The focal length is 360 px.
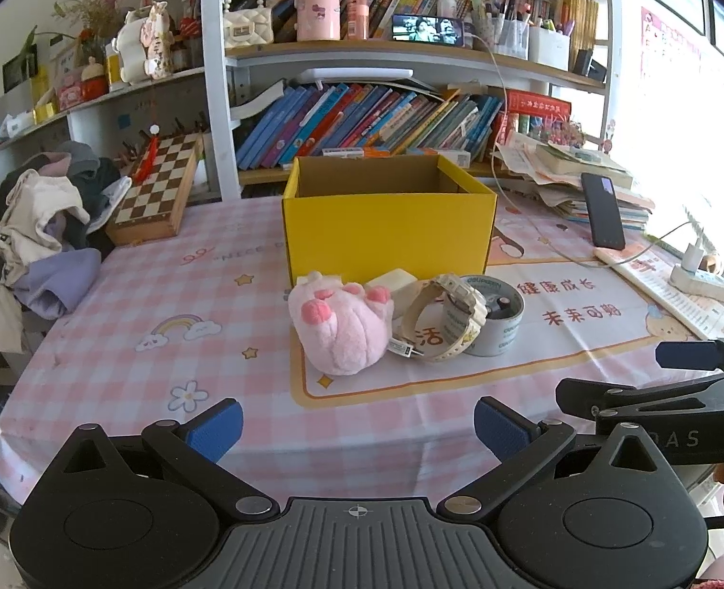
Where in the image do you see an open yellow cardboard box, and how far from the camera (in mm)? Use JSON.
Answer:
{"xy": [390, 228], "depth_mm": 370}

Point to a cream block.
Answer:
(397, 283)

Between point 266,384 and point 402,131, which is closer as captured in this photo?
point 266,384

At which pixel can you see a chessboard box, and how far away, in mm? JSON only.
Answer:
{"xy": [156, 195], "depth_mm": 560}

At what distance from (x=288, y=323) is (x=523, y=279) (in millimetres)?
305

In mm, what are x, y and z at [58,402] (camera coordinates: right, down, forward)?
(-317, 106, 258)

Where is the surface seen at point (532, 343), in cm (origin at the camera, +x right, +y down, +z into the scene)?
(17.6, 4.9, 33.8)

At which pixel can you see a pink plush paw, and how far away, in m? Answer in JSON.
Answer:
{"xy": [342, 327], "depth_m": 0.270}

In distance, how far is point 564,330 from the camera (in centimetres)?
35.4

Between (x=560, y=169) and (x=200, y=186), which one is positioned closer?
(x=560, y=169)

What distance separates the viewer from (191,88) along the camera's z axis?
78.1cm

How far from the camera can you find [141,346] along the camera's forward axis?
1.094 ft

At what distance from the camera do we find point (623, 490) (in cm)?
4.8

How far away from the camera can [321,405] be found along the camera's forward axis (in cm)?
28.0

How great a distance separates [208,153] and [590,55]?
0.937m

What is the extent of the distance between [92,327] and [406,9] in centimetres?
82.9

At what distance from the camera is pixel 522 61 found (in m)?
0.607

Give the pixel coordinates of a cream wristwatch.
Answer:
(442, 319)

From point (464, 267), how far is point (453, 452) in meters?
0.223

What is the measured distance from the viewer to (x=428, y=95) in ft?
2.390

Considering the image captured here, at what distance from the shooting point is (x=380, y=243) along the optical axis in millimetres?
378

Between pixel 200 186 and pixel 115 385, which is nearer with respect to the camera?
pixel 115 385
